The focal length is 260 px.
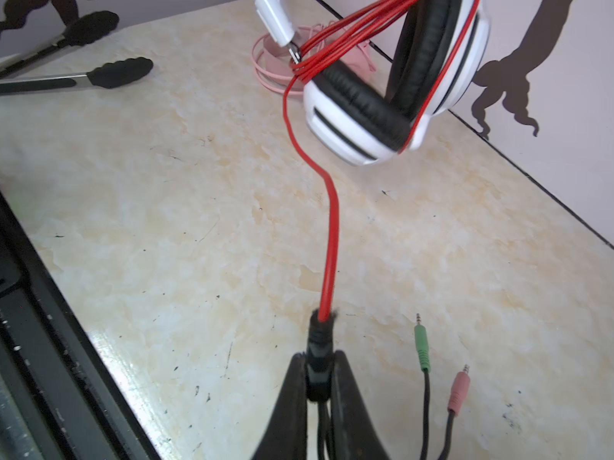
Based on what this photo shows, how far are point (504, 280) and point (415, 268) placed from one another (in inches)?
6.07

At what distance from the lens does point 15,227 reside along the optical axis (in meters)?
0.316

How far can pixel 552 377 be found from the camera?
0.353 meters

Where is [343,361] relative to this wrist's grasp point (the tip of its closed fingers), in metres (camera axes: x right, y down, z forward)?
(0.009, -0.006, -0.010)

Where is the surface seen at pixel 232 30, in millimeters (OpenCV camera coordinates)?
(-155, -394, 532)

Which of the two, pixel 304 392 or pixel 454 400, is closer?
pixel 304 392

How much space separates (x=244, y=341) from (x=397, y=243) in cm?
25.1

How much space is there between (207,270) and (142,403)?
13.6 centimetres

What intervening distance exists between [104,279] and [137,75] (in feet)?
1.029

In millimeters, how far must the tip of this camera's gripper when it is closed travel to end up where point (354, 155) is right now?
156

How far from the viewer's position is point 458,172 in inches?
18.99

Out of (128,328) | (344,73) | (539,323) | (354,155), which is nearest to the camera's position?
(344,73)

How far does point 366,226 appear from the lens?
0.398 m

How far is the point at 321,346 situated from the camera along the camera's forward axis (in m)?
0.085

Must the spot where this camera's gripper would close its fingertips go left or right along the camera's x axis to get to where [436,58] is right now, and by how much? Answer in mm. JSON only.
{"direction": "right", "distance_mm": 88}

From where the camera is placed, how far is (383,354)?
328 millimetres

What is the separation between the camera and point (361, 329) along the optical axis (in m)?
0.336

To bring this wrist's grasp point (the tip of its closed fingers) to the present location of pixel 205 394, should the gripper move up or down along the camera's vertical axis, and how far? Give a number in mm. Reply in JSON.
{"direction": "down", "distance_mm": 115}

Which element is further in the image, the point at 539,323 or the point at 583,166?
the point at 583,166

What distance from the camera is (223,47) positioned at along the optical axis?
0.505 metres

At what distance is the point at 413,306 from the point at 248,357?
0.738ft

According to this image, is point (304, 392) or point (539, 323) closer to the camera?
point (304, 392)

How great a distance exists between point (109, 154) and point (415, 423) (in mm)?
515

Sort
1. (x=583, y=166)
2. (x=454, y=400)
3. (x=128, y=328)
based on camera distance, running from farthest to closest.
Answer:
1. (x=583, y=166)
2. (x=454, y=400)
3. (x=128, y=328)

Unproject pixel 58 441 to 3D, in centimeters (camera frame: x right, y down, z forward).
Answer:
(-22.4, 17.9, 25.2)

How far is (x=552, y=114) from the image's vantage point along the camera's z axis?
47.1 cm

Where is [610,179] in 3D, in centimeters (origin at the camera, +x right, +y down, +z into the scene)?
(57.6, -9.0, 46.0)
